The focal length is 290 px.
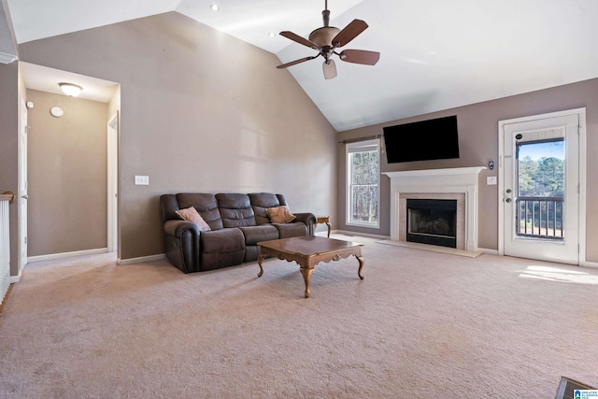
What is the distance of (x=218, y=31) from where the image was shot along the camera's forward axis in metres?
4.73

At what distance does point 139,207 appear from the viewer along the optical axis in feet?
13.2

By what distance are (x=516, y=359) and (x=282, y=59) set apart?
559 cm

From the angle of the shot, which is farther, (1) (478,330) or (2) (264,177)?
(2) (264,177)

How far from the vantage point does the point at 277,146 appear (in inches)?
222

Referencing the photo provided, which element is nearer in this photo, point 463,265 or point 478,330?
point 478,330

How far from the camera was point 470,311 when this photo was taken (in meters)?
2.37

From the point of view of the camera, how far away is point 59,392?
4.54 feet

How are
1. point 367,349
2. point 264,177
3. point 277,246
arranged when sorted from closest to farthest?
point 367,349 → point 277,246 → point 264,177

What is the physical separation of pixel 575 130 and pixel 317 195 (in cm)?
423

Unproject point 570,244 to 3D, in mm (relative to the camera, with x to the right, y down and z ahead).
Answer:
(3695, 611, 3951)

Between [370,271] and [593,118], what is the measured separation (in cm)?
354

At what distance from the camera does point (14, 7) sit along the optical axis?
265cm

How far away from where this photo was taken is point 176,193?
4301 mm

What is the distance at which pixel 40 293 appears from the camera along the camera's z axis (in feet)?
8.90

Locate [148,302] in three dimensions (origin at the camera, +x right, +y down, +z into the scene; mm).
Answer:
(-1325, 903, 2549)

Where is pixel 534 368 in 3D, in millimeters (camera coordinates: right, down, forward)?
(1302, 933, 1602)

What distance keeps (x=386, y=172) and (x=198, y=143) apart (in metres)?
3.63

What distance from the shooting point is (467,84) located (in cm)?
455

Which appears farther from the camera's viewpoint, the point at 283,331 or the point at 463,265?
the point at 463,265

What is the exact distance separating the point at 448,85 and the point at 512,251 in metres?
2.79

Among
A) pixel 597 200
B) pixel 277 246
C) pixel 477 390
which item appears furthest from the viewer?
pixel 597 200

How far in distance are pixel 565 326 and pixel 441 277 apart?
4.18 ft
